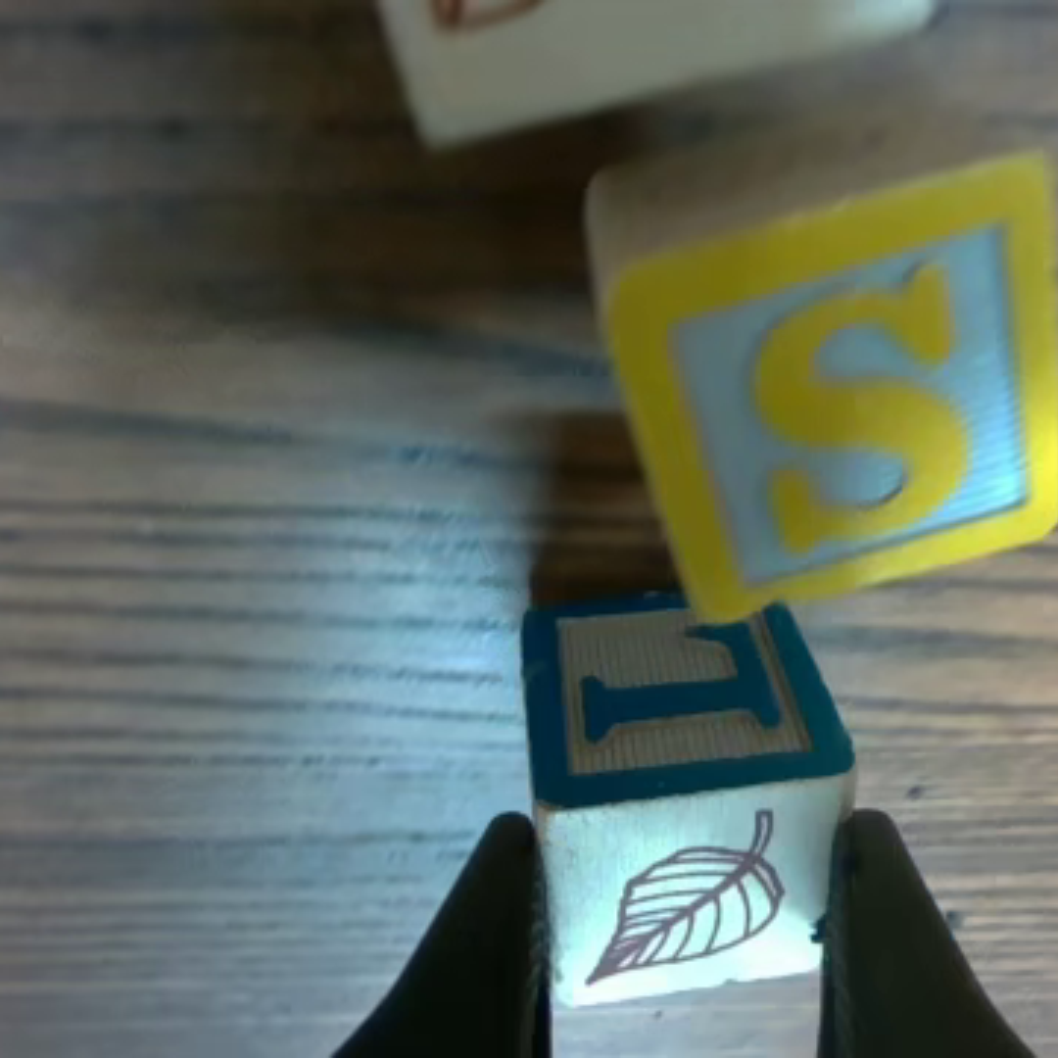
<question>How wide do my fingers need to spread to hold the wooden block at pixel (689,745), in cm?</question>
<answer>Roughly 2.7 centimetres.</answer>
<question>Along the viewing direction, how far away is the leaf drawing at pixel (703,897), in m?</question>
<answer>0.085 metres.</answer>
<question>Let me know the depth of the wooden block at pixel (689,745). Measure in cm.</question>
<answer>About 8.5 centimetres from the camera.</answer>
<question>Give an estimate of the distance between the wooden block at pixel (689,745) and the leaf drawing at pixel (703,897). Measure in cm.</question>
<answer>approx 1.4 centimetres</answer>
